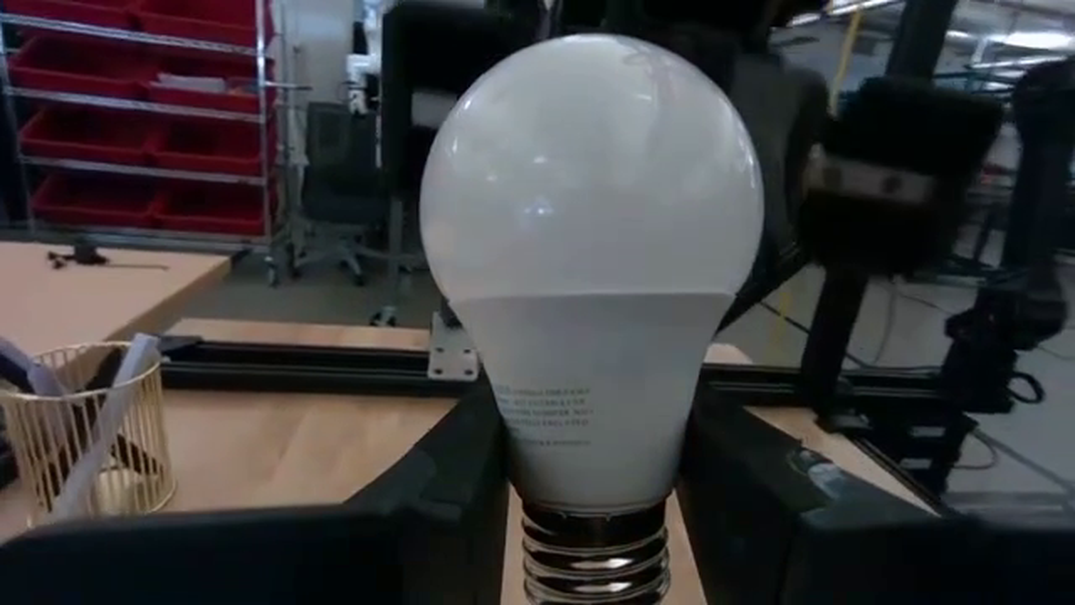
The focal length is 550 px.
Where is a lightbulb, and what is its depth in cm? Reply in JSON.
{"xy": [592, 184], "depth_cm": 7.4}
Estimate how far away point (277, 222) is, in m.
3.260
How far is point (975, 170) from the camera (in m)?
0.171
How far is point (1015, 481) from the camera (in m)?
2.151
